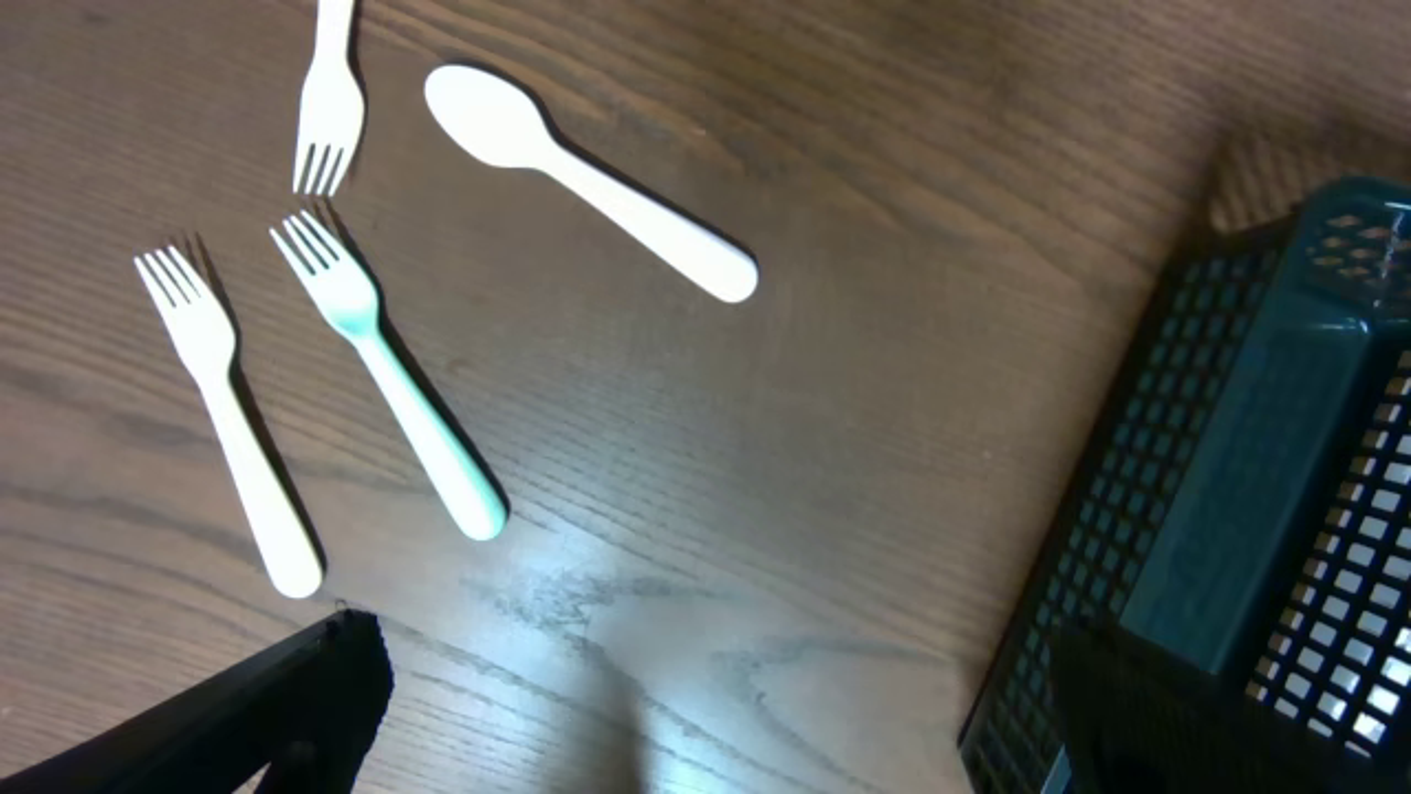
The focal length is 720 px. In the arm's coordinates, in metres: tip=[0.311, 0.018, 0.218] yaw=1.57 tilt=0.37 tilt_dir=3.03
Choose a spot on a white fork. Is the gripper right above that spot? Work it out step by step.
White fork: pixel (188, 307)
Where the gripper would land: (687, 430)
Offset right in the picture: about -0.220 m
Offset up in the picture: about 0.054 m
Picture right, in the arm's axes = (cos(yaw), sin(yaw)) = (cos(1.57), sin(1.57)) = (0.001, 1.000)
Picture up, in the arm's axes = (-sin(yaw), cos(yaw)) = (-1.000, 0.001)
Move = offset right * picture right + offset up * picture up = -0.220 * (0.001, 1.000) + 0.054 * (-1.000, 0.001) = (-0.054, -0.220) m
Goal = tip + move = (0.311, 0.018) + (-0.054, -0.220) = (0.257, -0.202) m
Distance to move = sqrt((-0.054)^2 + (-0.220)^2) = 0.227 m
Lined up (within 0.02 m)? 0.227 >= 0.02, so no
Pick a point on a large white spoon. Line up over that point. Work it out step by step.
Large white spoon: pixel (481, 109)
Where the gripper would land: (687, 430)
Offset right in the picture: about -0.089 m
Offset up in the picture: about 0.139 m
Picture right, in the arm's axes = (cos(yaw), sin(yaw)) = (cos(1.57), sin(1.57)) = (0.001, 1.000)
Picture up, in the arm's axes = (-sin(yaw), cos(yaw)) = (-1.000, 0.001)
Move = offset right * picture right + offset up * picture up = -0.089 * (0.001, 1.000) + 0.139 * (-1.000, 0.001) = (-0.139, -0.089) m
Goal = tip + move = (0.311, 0.018) + (-0.139, -0.089) = (0.172, -0.071) m
Distance to move = sqrt((-0.139)^2 + (-0.089)^2) = 0.165 m
Already lined up (within 0.02 m)? 0.165 >= 0.02, so no
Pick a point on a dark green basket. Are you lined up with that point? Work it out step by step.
Dark green basket: pixel (1231, 530)
Where the gripper would land: (687, 430)
Offset right in the picture: about 0.249 m
Offset up in the picture: about -0.045 m
Picture right, in the arm's axes = (cos(yaw), sin(yaw)) = (cos(1.57), sin(1.57)) = (0.001, 1.000)
Picture up, in the arm's axes = (-sin(yaw), cos(yaw)) = (-1.000, 0.001)
Move = offset right * picture right + offset up * picture up = 0.249 * (0.001, 1.000) + (-0.045) * (-1.000, 0.001) = (0.045, 0.249) m
Goal = tip + move = (0.311, 0.018) + (0.045, 0.249) = (0.356, 0.267) m
Distance to move = sqrt(0.045^2 + 0.249^2) = 0.253 m
Lined up (within 0.02 m)? 0.253 >= 0.02, so no
